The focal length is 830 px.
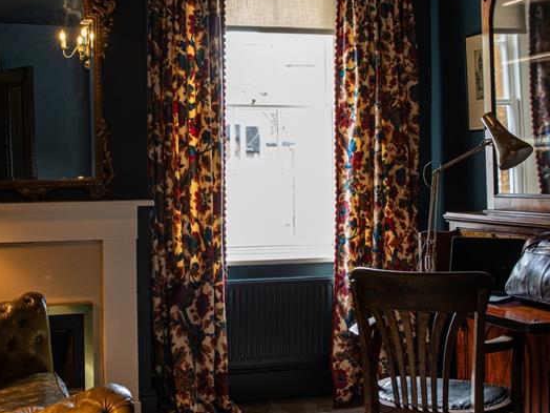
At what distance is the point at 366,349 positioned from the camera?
107 inches

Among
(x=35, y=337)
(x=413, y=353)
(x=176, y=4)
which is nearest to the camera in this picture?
(x=413, y=353)

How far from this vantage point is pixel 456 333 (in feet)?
8.71

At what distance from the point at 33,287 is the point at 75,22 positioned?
133 cm

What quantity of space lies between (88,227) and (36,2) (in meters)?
1.14

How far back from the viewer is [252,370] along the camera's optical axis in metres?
4.78

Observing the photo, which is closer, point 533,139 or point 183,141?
point 533,139

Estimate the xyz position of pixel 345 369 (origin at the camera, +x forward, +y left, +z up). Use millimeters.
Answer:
(4771, -398, -920)

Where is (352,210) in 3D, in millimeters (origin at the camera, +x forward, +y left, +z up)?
(4804, -441, -23)

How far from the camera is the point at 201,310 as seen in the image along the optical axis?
14.8 ft

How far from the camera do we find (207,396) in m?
4.45

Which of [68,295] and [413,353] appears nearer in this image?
[413,353]

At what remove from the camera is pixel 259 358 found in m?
4.79

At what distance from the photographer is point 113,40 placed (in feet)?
13.8

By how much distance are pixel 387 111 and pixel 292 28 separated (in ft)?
2.43

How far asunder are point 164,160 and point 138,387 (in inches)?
46.9

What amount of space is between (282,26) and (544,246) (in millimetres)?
2162

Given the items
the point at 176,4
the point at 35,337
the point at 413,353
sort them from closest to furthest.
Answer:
the point at 413,353 < the point at 35,337 < the point at 176,4

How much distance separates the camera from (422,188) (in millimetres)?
5040

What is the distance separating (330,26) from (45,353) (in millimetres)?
2557

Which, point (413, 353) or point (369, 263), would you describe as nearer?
point (413, 353)

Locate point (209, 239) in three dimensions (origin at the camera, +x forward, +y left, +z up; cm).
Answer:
(452, 36, -18)

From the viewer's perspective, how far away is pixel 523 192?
3830mm
